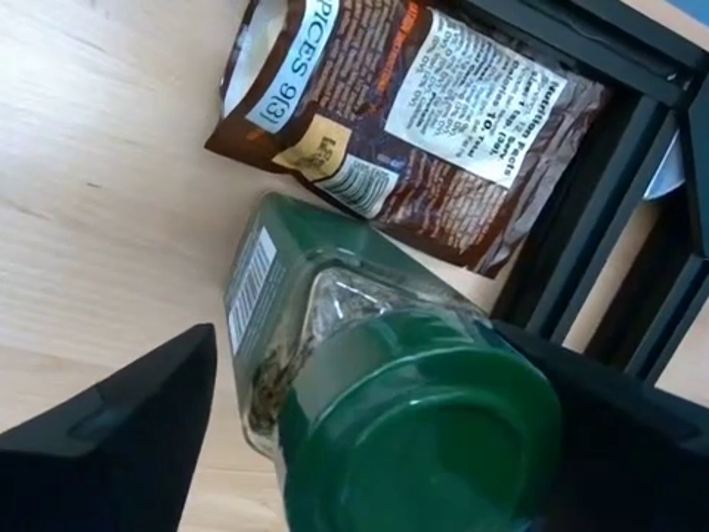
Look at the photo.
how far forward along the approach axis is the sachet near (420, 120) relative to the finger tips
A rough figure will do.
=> 6 centimeters.
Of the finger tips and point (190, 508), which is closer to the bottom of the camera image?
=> Point (190, 508).
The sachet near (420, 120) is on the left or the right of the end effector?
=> Right.
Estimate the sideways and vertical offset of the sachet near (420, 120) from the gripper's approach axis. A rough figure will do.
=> Right: 3 centimeters, then up: 5 centimeters.
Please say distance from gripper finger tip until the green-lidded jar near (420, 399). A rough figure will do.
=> 5 centimeters.
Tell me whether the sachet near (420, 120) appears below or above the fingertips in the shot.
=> Above.
